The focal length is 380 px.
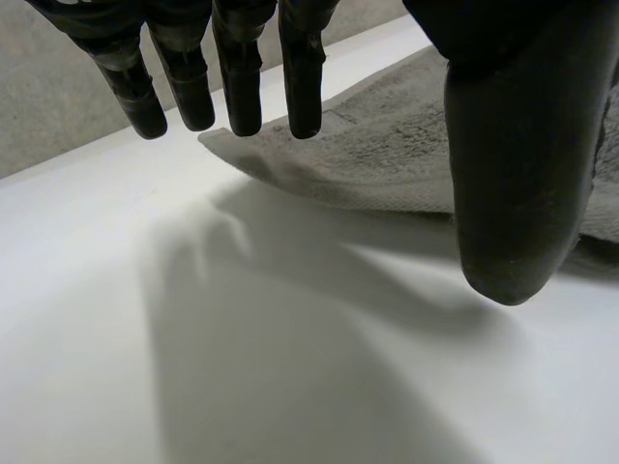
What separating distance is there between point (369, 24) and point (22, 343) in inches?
29.48

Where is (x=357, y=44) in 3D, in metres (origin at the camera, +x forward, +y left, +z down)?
(0.611, -0.076, -0.308)

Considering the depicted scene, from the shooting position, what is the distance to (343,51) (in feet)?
1.96

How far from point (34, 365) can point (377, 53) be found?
0.50 metres

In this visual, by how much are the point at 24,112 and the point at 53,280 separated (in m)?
0.47

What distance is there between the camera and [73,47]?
53.0cm

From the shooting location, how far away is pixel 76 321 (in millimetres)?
169

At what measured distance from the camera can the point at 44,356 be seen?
0.15 metres

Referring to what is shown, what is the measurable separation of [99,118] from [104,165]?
0.25 metres

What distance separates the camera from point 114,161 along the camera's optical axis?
1.278 ft

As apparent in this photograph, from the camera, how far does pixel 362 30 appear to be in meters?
0.71

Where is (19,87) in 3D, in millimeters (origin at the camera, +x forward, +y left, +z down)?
(521, 402, -205)

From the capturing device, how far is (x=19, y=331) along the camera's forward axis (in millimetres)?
175

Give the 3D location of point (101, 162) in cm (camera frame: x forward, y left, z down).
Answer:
(40.2, 22.3, -7.7)

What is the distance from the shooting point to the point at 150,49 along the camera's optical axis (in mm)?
570

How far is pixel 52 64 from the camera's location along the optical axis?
20.76 inches
